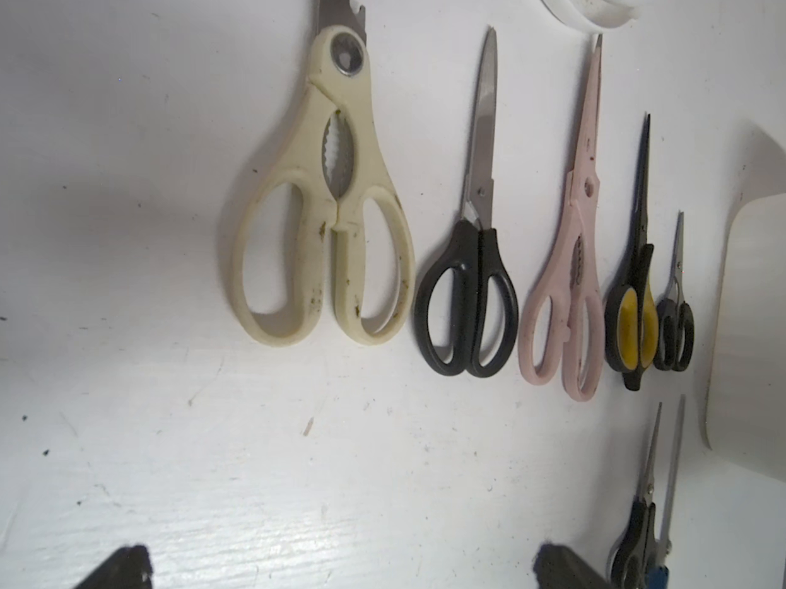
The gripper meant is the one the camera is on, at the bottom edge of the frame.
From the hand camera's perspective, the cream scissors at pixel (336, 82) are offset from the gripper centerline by 3.6 inches up.
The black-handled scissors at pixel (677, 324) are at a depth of 13.2 inches.
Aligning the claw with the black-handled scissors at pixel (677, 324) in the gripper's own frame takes 10.3 inches to the right and 2.5 inches down.
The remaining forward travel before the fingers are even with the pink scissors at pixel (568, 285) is 7.0 inches.
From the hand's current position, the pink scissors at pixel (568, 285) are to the right.
